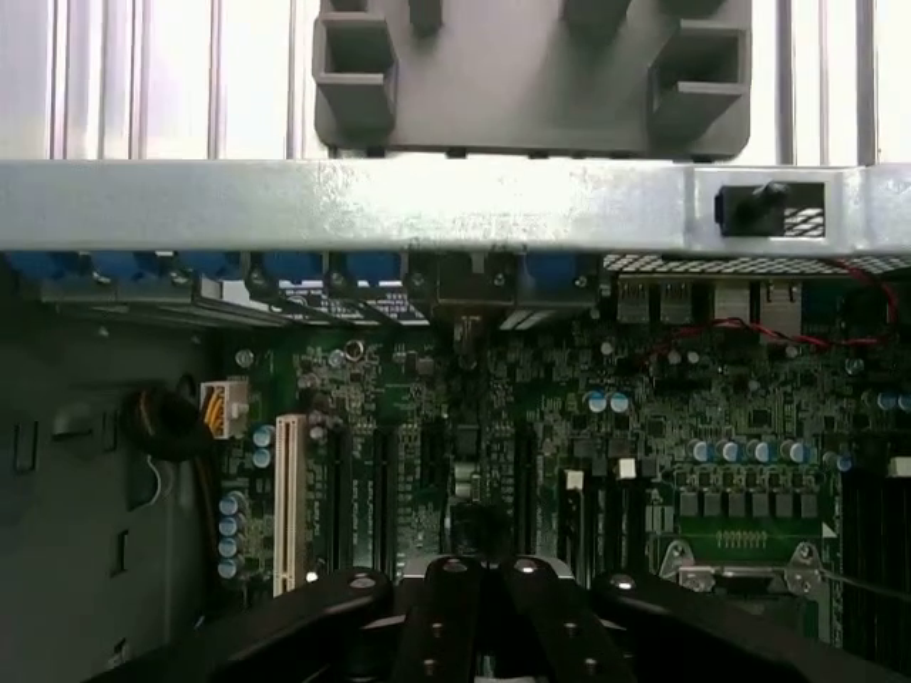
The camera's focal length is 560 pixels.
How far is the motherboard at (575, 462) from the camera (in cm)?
24.8
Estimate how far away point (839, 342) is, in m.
0.245
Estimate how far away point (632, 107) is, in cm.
26.9
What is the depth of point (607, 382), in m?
0.248
